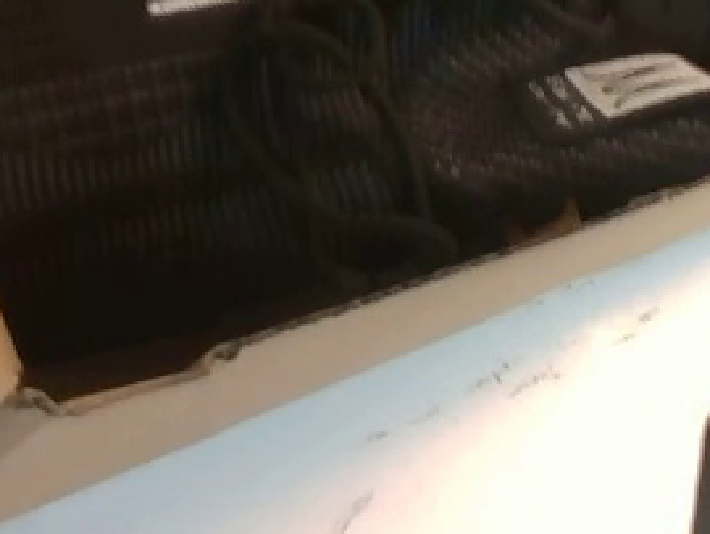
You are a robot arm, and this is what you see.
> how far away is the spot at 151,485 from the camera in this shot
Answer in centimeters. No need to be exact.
38 cm
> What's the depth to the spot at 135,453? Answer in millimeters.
338 mm
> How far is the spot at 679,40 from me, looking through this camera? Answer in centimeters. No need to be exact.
39 cm
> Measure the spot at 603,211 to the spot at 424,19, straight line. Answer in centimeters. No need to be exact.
6 cm
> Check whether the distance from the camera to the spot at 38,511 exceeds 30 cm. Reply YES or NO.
YES
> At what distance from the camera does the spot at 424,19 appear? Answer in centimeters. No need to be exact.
36 cm
